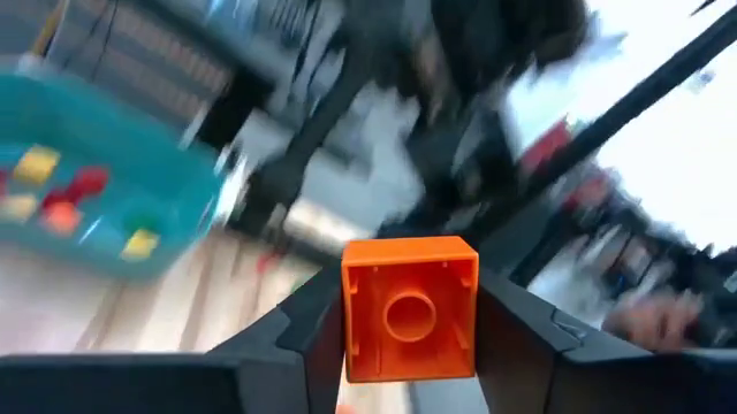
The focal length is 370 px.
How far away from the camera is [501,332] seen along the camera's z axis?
75mm

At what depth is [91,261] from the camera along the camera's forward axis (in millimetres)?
441

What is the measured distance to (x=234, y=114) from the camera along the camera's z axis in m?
0.950

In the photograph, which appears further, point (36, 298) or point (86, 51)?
point (86, 51)

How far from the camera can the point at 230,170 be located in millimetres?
742

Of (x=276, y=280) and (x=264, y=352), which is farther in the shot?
(x=276, y=280)

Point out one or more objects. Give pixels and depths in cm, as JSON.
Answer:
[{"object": "orange cube", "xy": [410, 307], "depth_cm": 9.0}]

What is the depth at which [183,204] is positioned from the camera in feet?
1.899

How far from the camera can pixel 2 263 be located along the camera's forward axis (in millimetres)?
399

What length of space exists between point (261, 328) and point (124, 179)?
60.3cm

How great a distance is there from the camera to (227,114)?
95.2 cm

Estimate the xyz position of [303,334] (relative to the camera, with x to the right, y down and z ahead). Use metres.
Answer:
(-0.012, 0.021, 0.064)

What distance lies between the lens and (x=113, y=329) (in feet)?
1.409

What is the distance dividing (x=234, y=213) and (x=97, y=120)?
0.788ft

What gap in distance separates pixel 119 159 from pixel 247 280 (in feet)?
0.850

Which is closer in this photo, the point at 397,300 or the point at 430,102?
the point at 397,300

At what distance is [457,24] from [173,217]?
0.531 meters

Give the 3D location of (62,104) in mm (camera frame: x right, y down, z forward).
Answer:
(-401, -139, 479)
